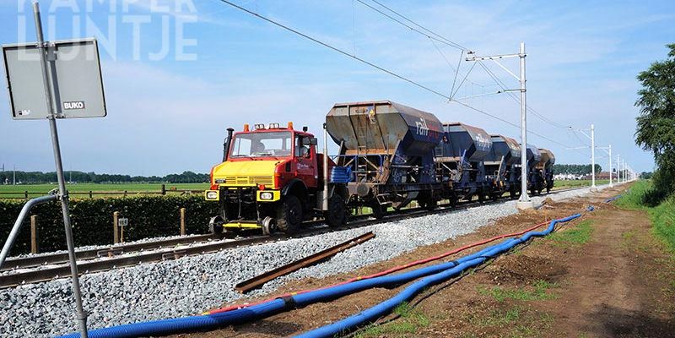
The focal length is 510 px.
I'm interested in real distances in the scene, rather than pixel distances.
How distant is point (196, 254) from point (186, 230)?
20.2ft

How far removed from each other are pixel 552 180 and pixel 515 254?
126 feet

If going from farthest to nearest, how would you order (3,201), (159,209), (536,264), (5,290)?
1. (159,209)
2. (3,201)
3. (536,264)
4. (5,290)

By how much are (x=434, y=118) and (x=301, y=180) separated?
30.5 feet

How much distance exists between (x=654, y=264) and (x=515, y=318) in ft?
18.1

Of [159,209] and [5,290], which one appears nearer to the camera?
[5,290]

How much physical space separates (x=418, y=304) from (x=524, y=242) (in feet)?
23.0

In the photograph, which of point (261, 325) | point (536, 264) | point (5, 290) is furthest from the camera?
point (536, 264)

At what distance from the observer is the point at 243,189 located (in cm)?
1324

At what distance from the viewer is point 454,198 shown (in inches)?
968

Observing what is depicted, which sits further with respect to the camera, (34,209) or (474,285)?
(34,209)

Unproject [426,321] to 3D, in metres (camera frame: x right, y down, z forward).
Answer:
(1.03, 1.76, 5.91)

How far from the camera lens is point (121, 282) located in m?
7.43

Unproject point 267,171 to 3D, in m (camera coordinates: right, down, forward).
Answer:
(-1.78, 0.08, 13.06)

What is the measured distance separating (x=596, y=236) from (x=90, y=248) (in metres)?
13.3

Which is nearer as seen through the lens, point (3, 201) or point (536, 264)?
point (536, 264)

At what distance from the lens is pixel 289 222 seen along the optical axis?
13477mm

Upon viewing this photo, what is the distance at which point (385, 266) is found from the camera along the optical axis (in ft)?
30.8

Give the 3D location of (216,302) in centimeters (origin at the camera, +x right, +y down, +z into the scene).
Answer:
(-164, 181, 692)

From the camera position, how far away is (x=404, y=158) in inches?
746

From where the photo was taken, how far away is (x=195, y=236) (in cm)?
1372

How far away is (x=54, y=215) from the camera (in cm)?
1300

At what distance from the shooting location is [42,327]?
559cm
